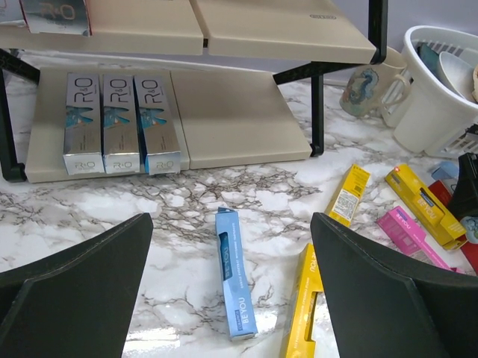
Hit the yellow carton at x=412, y=190 sideways toward the farthest side edge of the frame. Which way is that, left or right?
=> left
From the camera's own point of view, is the pink carton at x=400, y=227 toward its left or right?
=> right
